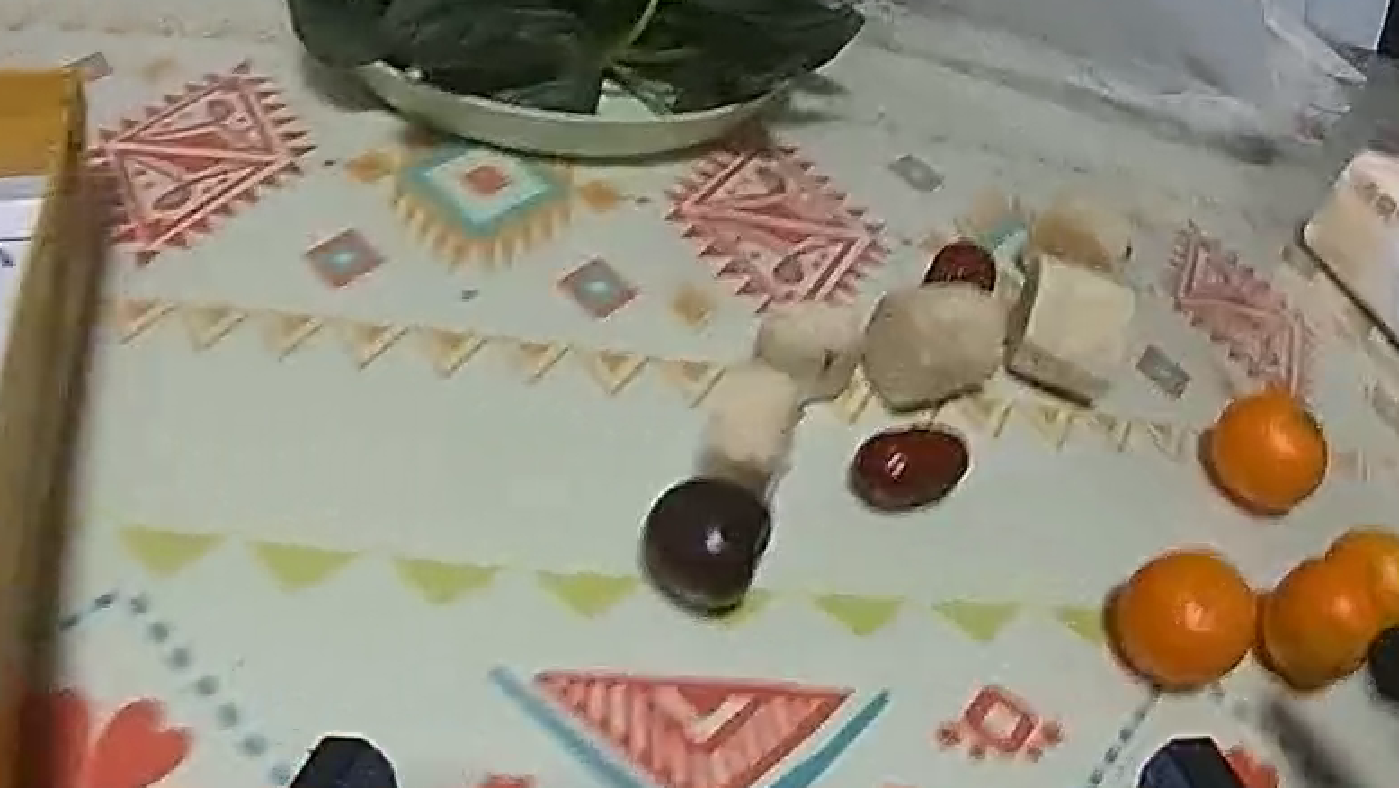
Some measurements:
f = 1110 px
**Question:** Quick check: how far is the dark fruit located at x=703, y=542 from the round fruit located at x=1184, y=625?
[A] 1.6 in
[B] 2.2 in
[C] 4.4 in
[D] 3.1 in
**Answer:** [C]

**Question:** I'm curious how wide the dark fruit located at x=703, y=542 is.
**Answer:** 0.9 in

